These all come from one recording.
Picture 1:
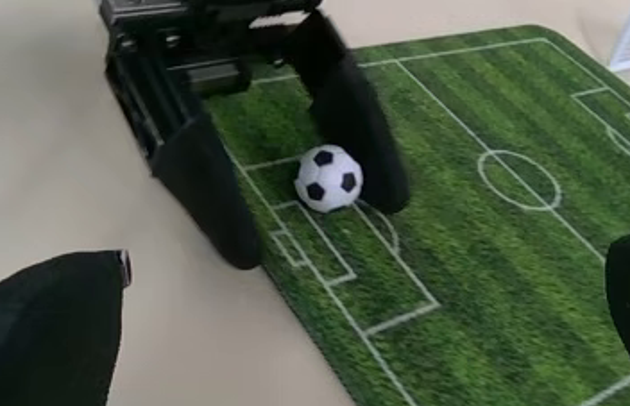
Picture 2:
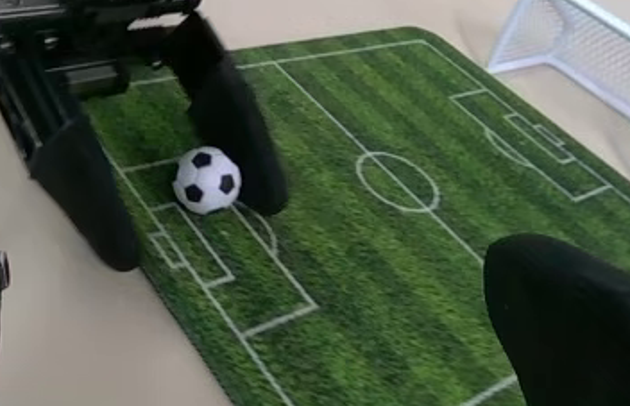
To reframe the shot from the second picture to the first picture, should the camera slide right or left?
left

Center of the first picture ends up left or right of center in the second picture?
left

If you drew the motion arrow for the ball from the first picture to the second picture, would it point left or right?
left

